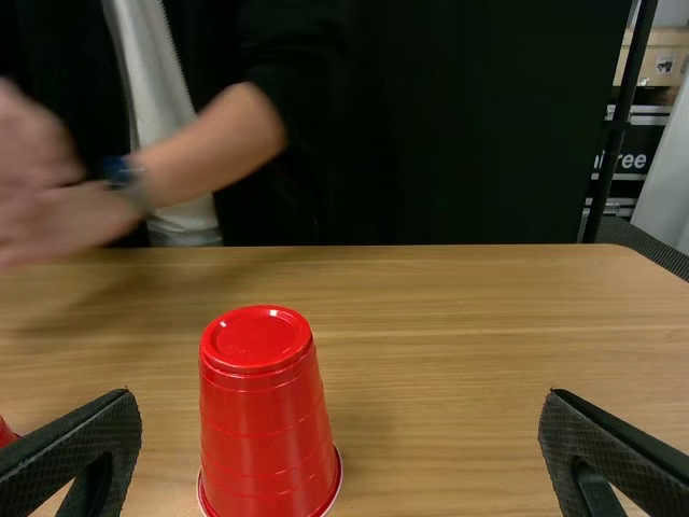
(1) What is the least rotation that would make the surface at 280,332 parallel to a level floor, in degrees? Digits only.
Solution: 2
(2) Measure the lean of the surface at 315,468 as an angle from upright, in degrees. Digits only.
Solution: 6
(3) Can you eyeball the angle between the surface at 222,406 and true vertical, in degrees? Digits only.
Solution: 7
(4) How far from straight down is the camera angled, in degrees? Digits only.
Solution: 65
